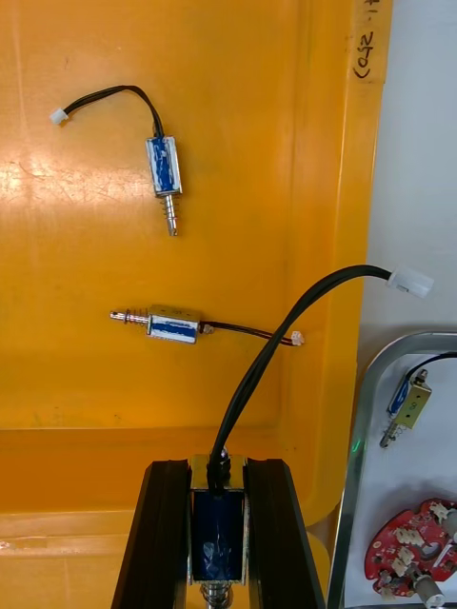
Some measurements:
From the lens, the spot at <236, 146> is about eight inches away.
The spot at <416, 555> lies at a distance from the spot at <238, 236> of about eleven inches.
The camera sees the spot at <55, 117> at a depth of eight inches.
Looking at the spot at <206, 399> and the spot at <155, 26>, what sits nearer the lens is the spot at <155, 26>.
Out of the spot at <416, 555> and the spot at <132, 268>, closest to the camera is the spot at <132, 268>.
